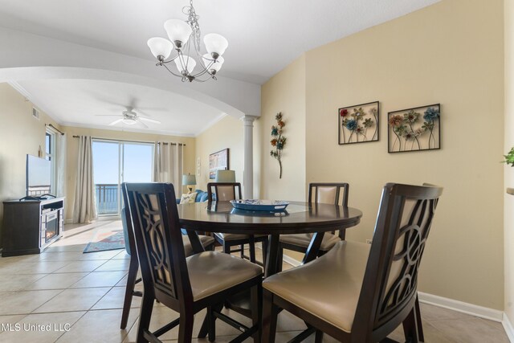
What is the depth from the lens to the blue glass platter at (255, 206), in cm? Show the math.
Opposite edges: (231, 203), (288, 205)
Physical span parallel to the image plane ≈ 35.4 cm
Span in pixels = √((288 - 231)² + (205 - 203)²) = 57 px
Focal length ≈ 230 px
Distance from the camera = focal length · physical span / span in pixels = 230 · 35.4 / 57 = 142.8 cm
